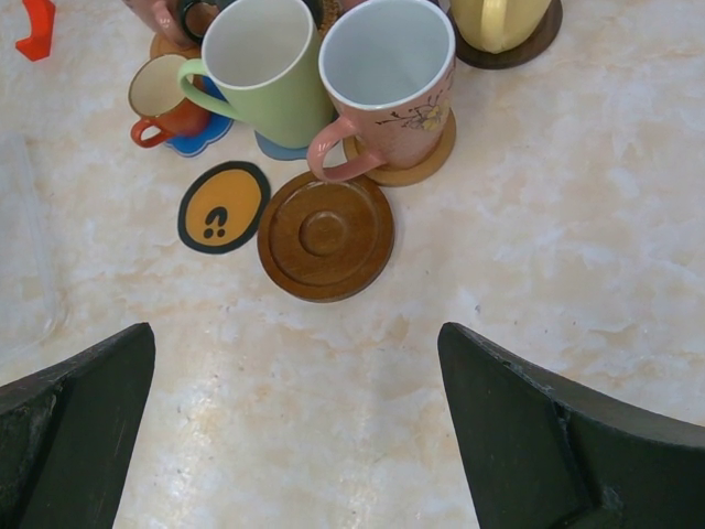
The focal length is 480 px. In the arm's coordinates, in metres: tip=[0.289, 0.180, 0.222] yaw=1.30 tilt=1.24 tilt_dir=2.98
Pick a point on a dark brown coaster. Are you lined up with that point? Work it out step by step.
Dark brown coaster: pixel (513, 60)
Going straight down, the gripper lands at: (387, 395)
Gap right in the image ≈ 0.117 m
Gap up in the image ≈ 0.249 m
Image right, in the arm's axes = (cos(yaw), sin(yaw)) = (cos(1.30), sin(1.30)) = (0.267, 0.964)
Image up, in the arm's axes = (-sin(yaw), cos(yaw)) = (-0.964, 0.267)
Move = gap right × image right + gap up × image up = 0.117 × (0.267, 0.964) + 0.249 × (-0.964, 0.267) = (-0.209, 0.179) m
New position = tip + move = (0.289, 0.180) + (-0.209, 0.179) = (0.080, 0.359) m
Distance to move = √((-0.209)² + 0.179²) = 0.275 m
Lined up (within 0.02 m)? 0.275 ≥ 0.02, so no
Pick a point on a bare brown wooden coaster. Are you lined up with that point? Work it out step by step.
Bare brown wooden coaster: pixel (326, 231)
Going straight down, the gripper lands at: (387, 395)
Gap right in the image ≈ -0.040 m
Gap up in the image ≈ 0.125 m
Image right, in the arm's axes = (cos(yaw), sin(yaw)) = (cos(1.30), sin(1.30)) = (0.267, 0.964)
Image up, in the arm's axes = (-sin(yaw), cos(yaw)) = (-0.964, 0.267)
Move = gap right × image right + gap up × image up = -0.040 × (0.267, 0.964) + 0.125 × (-0.964, 0.267) = (-0.131, -0.005) m
New position = tip + move = (0.289, 0.180) + (-0.131, -0.005) = (0.158, 0.175) m
Distance to move = √((-0.131)² + (-0.005)²) = 0.131 m
Lined up (within 0.02 m)? 0.131 ≥ 0.02, so no
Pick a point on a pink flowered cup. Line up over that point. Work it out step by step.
Pink flowered cup: pixel (388, 46)
Going straight down, the gripper lands at: (387, 395)
Gap right in the image ≈ 0.025 m
Gap up in the image ≈ 0.219 m
Image right, in the arm's axes = (cos(yaw), sin(yaw)) = (cos(1.30), sin(1.30)) = (0.267, 0.964)
Image up, in the arm's axes = (-sin(yaw), cos(yaw)) = (-0.964, 0.267)
Move = gap right × image right + gap up × image up = 0.025 × (0.267, 0.964) + 0.219 × (-0.964, 0.267) = (-0.204, 0.083) m
New position = tip + move = (0.289, 0.180) + (-0.204, 0.083) = (0.085, 0.263) m
Distance to move = √((-0.204)² + 0.083²) = 0.220 m
Lined up before moving (within 0.02 m)? 0.220 ≥ 0.02, so no
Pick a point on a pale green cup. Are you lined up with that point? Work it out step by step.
Pale green cup: pixel (261, 44)
Going straight down, the gripper lands at: (387, 395)
Gap right in the image ≈ -0.068 m
Gap up in the image ≈ 0.247 m
Image right, in the arm's axes = (cos(yaw), sin(yaw)) = (cos(1.30), sin(1.30)) = (0.267, 0.964)
Image up, in the arm's axes = (-sin(yaw), cos(yaw)) = (-0.964, 0.267)
Move = gap right × image right + gap up × image up = -0.068 × (0.267, 0.964) + 0.247 × (-0.964, 0.267) = (-0.256, 0.000) m
New position = tip + move = (0.289, 0.180) + (-0.256, 0.000) = (0.033, 0.180) m
Distance to move = √((-0.256)² + 0.000²) = 0.256 m
Lined up (within 0.02 m)? 0.256 ≥ 0.02, so no
